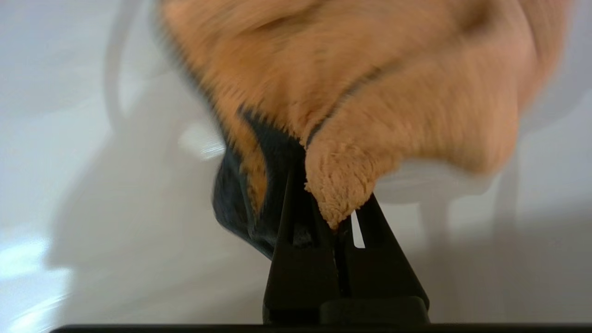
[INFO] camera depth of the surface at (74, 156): 14 centimeters.
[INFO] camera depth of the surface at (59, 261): 16 centimeters.
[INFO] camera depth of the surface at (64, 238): 16 centimeters.
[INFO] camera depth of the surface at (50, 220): 15 centimeters.
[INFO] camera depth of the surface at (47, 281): 16 centimeters.
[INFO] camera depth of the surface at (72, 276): 16 centimeters.
